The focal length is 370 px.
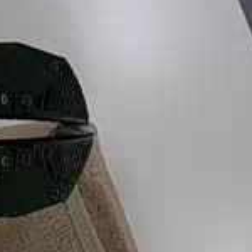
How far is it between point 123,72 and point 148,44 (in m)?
0.040

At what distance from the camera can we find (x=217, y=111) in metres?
0.340

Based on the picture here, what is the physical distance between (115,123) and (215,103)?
107mm

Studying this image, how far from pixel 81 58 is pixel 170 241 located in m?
0.160

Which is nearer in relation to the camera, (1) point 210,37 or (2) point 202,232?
(2) point 202,232

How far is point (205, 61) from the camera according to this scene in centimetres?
35.0

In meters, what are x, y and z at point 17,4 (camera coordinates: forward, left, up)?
(0.289, 0.076, 0.088)

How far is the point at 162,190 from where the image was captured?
0.297m

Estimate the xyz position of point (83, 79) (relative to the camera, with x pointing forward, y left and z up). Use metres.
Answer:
(0.294, 0.031, 0.035)

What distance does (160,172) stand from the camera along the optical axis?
11.81 inches

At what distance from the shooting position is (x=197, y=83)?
0.339m

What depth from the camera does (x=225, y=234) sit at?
1.016 feet

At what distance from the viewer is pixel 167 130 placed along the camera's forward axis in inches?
12.34

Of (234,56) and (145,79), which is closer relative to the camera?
(145,79)

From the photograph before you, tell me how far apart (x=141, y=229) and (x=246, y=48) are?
0.223 meters

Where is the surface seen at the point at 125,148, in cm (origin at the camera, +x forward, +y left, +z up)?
(29.2, -0.1, -1.8)

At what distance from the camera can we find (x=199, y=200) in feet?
1.012

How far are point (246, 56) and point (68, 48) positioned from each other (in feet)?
0.615

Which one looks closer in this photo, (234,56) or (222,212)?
(222,212)

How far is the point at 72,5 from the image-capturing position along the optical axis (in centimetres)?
30.8

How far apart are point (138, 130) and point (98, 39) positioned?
0.266 feet
